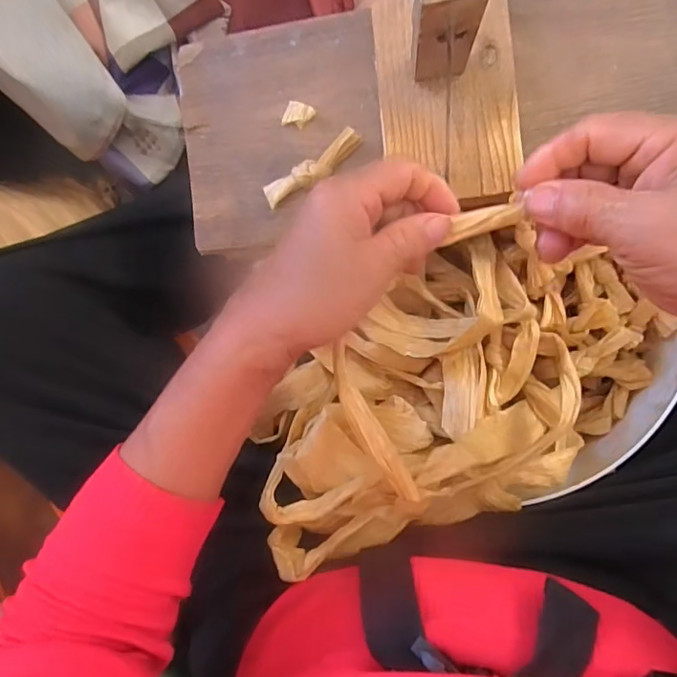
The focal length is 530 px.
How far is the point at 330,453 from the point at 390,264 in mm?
142

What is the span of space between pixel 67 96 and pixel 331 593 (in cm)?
52.9

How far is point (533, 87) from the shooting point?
364 millimetres

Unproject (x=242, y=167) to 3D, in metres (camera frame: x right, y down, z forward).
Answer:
(-0.070, -0.124, 0.387)

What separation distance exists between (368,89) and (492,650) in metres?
0.356

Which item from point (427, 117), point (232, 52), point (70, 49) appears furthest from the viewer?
point (70, 49)

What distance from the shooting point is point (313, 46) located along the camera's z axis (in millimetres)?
383

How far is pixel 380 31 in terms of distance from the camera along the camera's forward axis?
0.360 m

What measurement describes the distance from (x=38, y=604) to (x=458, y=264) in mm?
354

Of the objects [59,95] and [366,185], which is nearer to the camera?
[366,185]

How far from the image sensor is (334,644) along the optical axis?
29.5 centimetres

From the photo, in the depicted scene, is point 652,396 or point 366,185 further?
point 652,396

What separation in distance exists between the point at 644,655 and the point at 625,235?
220 mm

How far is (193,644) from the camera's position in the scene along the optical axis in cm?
38.9

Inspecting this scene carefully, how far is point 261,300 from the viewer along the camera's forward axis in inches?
9.82

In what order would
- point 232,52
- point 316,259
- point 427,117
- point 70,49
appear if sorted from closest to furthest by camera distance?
1. point 316,259
2. point 427,117
3. point 232,52
4. point 70,49

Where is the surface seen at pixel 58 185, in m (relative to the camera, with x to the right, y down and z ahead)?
(-0.373, -0.203, 0.711)

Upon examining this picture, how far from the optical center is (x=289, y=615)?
0.332 m

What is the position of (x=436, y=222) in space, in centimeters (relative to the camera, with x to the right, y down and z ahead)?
(5.0, -5.9, 27.0)

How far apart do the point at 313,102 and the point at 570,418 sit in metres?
0.282

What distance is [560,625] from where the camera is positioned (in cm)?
27.4

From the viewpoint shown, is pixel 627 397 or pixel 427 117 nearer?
pixel 427 117

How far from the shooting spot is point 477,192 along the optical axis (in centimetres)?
34.8
